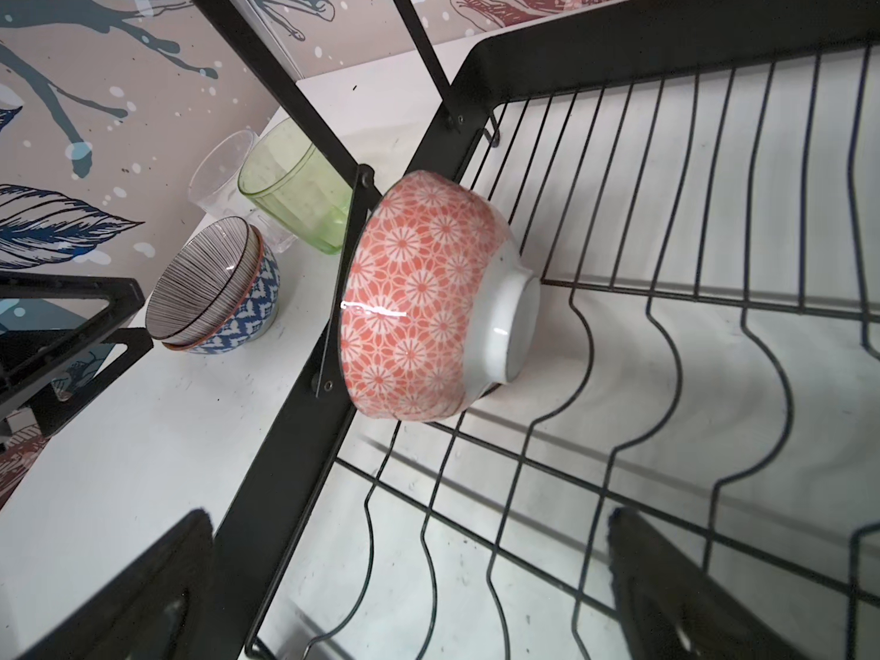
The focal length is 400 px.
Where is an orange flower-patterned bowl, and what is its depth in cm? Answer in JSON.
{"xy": [442, 292], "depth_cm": 14.9}
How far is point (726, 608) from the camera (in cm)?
6.2
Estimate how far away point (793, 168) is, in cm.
18.9
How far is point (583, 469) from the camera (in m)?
0.173
